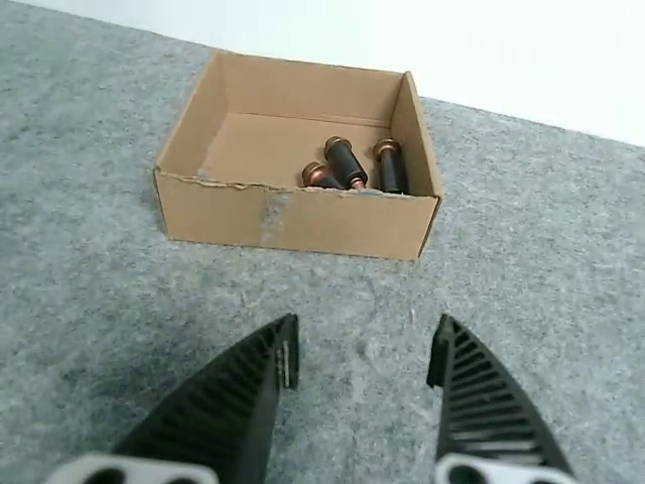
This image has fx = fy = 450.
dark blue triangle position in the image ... not in the image
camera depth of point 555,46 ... 37.7 cm
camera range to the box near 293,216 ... 24.5 cm
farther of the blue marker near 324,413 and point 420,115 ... not in the image
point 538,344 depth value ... 24.0 cm
